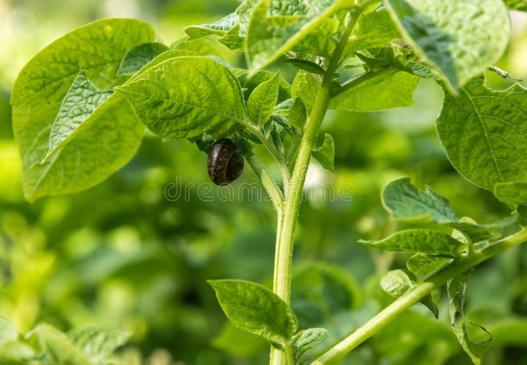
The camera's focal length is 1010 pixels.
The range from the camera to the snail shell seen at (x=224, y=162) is four hundred eight millimetres.
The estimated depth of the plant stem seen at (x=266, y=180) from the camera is three hundred eighty-nine millimetres.
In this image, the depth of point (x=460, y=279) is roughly three hundred eighty-six millimetres.
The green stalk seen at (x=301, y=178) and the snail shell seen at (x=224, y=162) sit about forty-six millimetres from each other.
